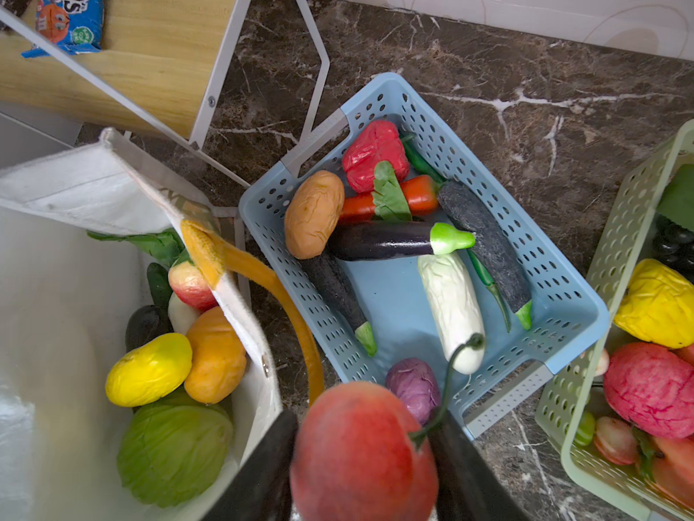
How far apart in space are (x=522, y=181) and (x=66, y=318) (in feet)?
1.565

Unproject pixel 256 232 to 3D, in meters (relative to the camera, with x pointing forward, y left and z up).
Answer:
(0.301, 0.090, 0.027)

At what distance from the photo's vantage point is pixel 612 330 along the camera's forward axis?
0.923 ft

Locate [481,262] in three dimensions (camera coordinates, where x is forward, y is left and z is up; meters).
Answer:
(0.288, -0.138, -0.002)

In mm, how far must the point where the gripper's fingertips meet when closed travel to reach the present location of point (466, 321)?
210

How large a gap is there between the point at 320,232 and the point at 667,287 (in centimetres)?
30.6

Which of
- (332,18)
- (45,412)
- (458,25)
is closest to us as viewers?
(45,412)

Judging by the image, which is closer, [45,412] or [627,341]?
[45,412]

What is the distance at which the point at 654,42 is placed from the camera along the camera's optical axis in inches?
12.36

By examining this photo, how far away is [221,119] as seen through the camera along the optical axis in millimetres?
434

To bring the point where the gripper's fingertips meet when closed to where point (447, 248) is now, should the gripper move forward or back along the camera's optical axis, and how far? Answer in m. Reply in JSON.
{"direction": "forward", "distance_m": 0.181}

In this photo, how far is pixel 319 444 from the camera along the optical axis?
0.074 meters

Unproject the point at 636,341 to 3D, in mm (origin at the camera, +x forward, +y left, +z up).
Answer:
(251, -267, -70)

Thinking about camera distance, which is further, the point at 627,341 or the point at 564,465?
the point at 627,341

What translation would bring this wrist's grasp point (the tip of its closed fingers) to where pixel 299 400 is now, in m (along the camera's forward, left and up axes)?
(0.257, 0.060, -0.107)

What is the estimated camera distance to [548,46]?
34.1 centimetres

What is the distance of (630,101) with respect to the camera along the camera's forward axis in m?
0.312

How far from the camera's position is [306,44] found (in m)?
0.419

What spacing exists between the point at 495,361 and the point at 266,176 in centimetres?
29.6

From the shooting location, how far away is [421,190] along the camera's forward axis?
0.308 metres

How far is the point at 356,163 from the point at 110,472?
366 millimetres

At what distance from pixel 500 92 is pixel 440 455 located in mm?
399

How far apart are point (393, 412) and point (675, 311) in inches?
11.66

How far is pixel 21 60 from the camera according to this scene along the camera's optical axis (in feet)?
0.957

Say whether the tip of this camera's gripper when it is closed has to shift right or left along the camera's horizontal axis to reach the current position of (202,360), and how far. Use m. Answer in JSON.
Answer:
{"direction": "left", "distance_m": 0.140}

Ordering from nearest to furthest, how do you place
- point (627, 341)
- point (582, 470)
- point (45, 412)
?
point (582, 470) < point (45, 412) < point (627, 341)

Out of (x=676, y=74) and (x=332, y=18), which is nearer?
(x=676, y=74)
